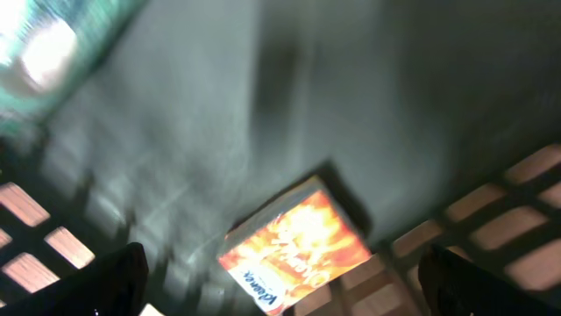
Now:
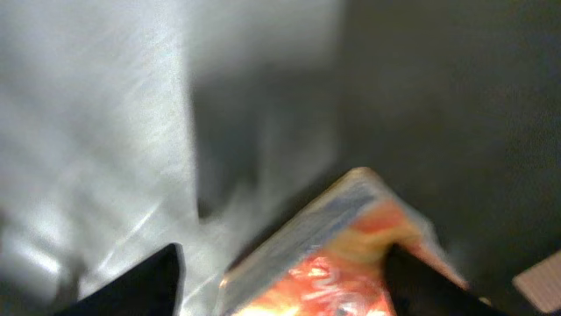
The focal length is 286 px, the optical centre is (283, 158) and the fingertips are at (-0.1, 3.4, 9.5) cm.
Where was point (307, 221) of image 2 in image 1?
[282, 200]
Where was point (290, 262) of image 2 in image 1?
[268, 220]
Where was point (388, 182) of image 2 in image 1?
[329, 186]
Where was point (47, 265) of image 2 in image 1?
[114, 214]
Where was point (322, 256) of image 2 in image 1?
[285, 219]
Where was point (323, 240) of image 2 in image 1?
[287, 209]
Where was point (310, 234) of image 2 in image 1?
[282, 206]
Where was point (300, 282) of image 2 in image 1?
[271, 232]
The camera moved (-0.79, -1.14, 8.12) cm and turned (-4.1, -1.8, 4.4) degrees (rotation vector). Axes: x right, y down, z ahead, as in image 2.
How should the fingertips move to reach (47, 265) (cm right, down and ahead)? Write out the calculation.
In image 1: (114, 214)
Lens distortion: small
Without the rotation = (114, 214) rotated by (4.1, 1.8, -4.4) degrees = (132, 204)
Parallax in x = 132 - 47 = 85 px
Pixels from centre = 132 - 283 = -151 px
Depth = (focal length * move right - pixels from centre * move ahead) / parallax = (286 * (-0.79) - (-151) * 8.12) / 85 = (-225.94 - (-1226.12)) / 85 = 1000.18 / 85 = 11.8 cm
Right of the camera ≈ -9.9 cm
Down from the camera ≈ 4.5 cm
Offset = (right, down, depth) - fingertips = (-9.9, 4.5, 11.8) - (-0.1, 3.4, 9.5) = (-9.8, 1.1, 2.3) cm
Between the fingers? no
